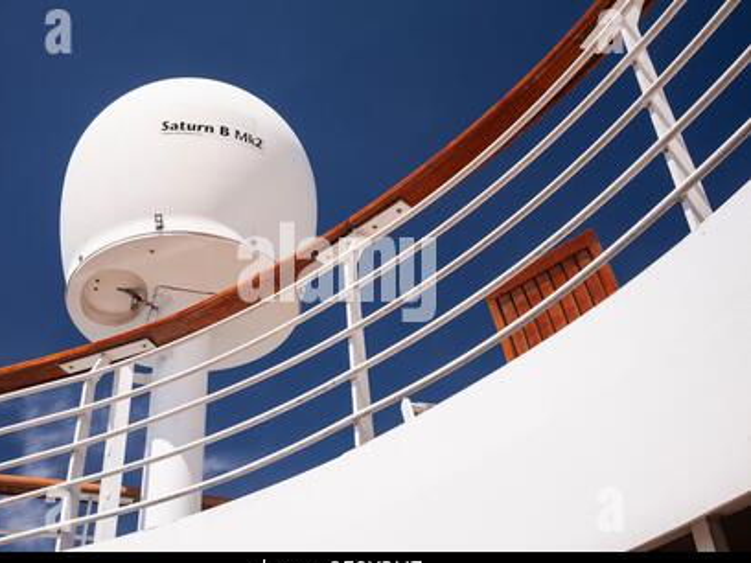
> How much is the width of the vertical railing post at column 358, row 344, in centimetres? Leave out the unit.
6.2
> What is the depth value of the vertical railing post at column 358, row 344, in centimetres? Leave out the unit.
414.5
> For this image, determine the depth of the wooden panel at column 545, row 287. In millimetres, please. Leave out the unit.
4942
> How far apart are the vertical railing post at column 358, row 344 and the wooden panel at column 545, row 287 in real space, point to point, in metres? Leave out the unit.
1.190
